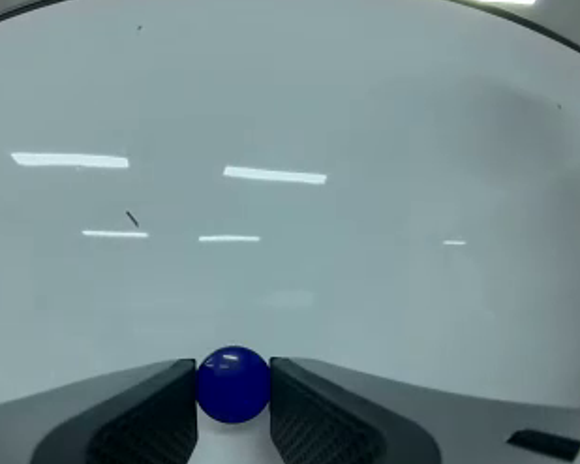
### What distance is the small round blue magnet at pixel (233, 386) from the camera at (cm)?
10.3 cm

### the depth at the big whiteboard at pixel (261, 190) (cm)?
15.0 cm

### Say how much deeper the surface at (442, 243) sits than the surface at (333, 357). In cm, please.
2.6 cm

